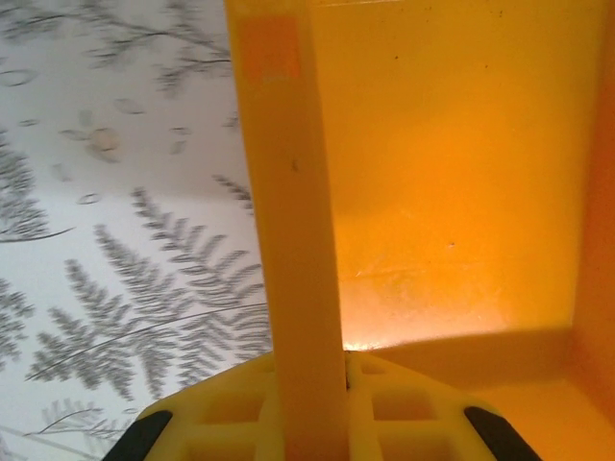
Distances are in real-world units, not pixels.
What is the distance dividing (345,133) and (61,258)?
4.38 inches

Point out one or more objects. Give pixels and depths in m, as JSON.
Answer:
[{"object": "white cloth", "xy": [115, 240], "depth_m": 0.134}]

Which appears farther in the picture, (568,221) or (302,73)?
(568,221)

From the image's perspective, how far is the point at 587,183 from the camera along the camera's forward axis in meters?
0.130

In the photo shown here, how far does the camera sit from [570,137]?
0.126m

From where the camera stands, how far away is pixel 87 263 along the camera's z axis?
136 mm

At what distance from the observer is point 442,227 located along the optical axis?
5.23 inches

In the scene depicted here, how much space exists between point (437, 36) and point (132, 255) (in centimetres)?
12.8

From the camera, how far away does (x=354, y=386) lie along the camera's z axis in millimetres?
70

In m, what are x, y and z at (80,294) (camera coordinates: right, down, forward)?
(-0.086, 0.024, 0.139)

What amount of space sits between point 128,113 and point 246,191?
0.046m

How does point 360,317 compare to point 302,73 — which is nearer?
point 302,73

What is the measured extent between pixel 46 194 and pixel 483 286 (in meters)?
0.160

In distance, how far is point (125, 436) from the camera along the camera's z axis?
5.6 centimetres

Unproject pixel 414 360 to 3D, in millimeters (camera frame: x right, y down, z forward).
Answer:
(40, 50, 144)

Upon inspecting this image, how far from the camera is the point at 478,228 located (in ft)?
0.438

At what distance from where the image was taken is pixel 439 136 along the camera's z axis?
0.410 ft

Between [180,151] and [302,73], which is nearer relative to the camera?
[302,73]
